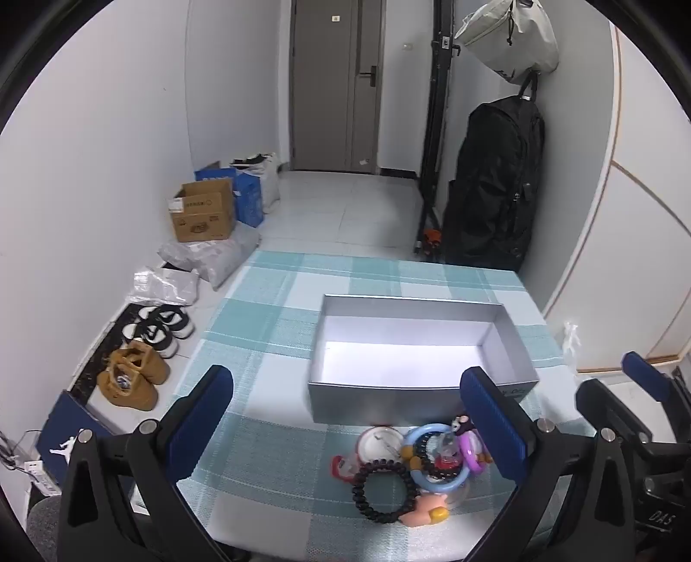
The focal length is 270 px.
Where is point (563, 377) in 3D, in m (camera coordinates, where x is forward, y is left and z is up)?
(0.226, -0.261, -0.098)

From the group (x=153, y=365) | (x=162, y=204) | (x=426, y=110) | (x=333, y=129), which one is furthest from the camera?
(x=333, y=129)

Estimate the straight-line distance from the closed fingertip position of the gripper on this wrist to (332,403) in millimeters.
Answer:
66

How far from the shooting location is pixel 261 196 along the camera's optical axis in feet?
4.513

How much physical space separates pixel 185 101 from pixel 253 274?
3.873 feet

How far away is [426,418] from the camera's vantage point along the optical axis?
0.192m

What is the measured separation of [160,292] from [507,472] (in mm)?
1076

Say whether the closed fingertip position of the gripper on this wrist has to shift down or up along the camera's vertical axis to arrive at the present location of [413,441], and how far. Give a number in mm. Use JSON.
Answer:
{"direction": "down", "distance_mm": 80}

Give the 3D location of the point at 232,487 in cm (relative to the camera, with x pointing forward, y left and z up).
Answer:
(15.1, 8.6, -14.7)

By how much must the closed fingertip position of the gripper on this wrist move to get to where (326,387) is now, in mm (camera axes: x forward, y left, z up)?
(37, 12, -26)

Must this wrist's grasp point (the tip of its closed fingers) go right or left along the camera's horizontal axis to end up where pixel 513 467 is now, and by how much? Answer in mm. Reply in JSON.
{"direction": "right", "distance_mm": 49}

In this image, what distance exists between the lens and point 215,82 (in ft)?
3.243

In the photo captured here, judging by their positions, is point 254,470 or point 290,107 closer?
point 254,470

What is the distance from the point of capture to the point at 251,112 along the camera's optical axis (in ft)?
4.953

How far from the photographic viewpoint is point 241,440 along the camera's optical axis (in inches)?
7.25

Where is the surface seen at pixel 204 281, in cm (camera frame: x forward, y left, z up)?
(100.7, 59.1, 5.7)

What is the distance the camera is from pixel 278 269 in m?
0.377

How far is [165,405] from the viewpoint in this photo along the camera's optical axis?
1.930ft

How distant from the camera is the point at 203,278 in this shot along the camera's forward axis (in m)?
1.006

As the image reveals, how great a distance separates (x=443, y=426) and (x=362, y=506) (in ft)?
0.297

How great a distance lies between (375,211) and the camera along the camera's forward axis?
1642 mm

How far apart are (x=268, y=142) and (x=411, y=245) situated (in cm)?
157.4

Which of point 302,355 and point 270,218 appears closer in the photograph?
point 302,355

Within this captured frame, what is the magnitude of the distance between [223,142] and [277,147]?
981 millimetres

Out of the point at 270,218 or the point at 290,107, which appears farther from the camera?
the point at 290,107

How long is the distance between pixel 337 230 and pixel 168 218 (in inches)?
34.38

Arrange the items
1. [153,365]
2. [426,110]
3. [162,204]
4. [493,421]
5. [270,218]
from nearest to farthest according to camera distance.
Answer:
1. [493,421]
2. [153,365]
3. [162,204]
4. [270,218]
5. [426,110]
